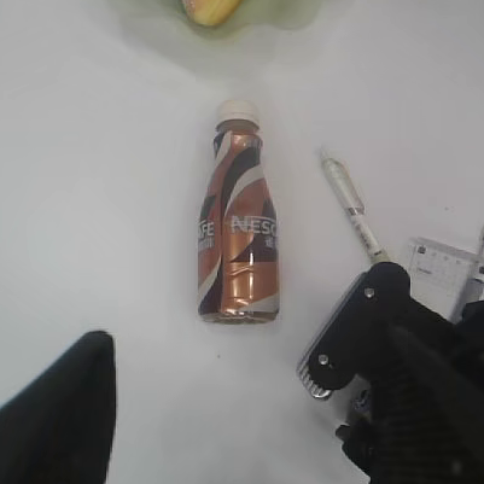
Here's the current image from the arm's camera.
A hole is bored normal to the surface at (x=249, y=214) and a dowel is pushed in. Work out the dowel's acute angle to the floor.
76 degrees

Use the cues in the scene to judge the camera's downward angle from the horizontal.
78 degrees

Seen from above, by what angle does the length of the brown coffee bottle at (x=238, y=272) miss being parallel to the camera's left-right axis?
89 degrees

